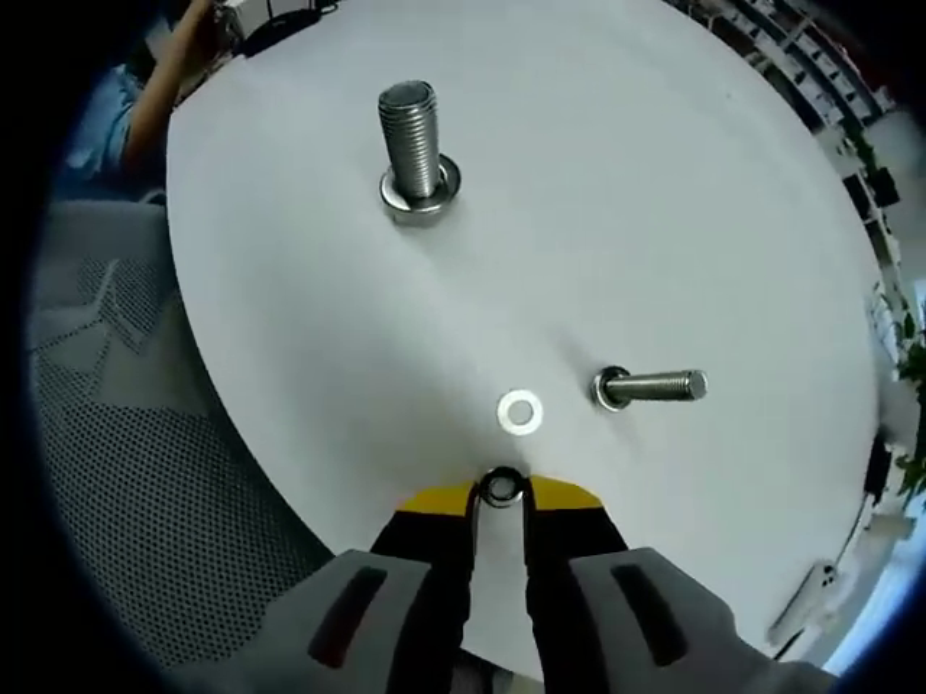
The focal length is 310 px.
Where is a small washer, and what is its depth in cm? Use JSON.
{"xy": [512, 398], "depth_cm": 12.8}
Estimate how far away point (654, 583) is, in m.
0.043
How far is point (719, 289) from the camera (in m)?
0.148
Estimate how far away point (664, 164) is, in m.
0.158
